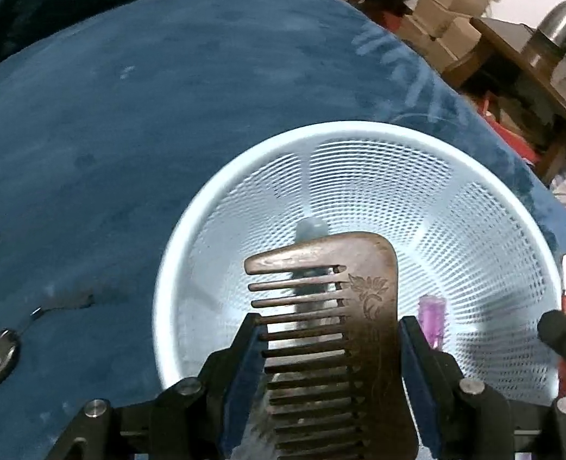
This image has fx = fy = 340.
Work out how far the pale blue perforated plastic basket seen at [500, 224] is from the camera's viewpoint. 0.213 meters
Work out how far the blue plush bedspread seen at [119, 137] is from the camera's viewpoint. 0.315 meters
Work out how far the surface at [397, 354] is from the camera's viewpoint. 0.103 meters
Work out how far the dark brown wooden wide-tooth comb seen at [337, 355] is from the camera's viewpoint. 0.107 meters
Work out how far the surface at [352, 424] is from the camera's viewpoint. 0.101 meters
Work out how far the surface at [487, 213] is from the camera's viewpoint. 0.220 meters
